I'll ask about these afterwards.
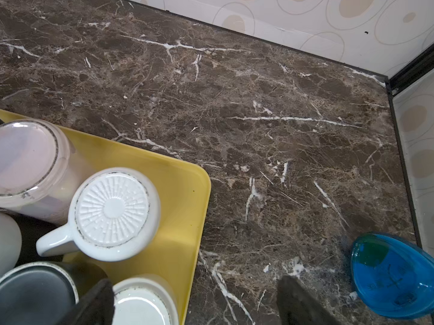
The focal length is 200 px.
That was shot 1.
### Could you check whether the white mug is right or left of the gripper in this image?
Left.

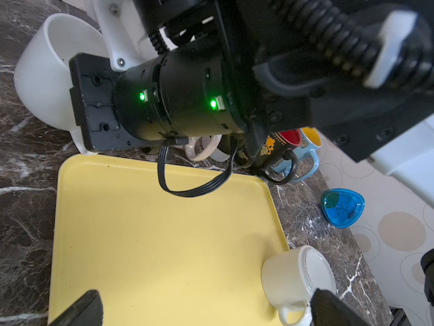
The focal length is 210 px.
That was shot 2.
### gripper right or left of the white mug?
Left.

